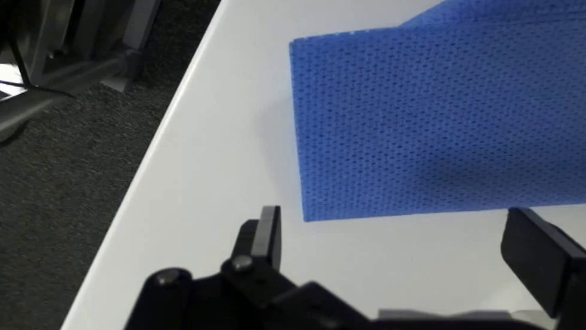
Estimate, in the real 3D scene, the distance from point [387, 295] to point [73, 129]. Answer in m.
1.118 m
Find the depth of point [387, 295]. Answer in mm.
286 mm
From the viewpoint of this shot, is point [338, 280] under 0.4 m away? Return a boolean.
true
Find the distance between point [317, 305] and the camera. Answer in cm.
9.4 cm
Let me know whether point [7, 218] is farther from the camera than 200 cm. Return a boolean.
false
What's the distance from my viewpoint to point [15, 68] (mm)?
794 mm
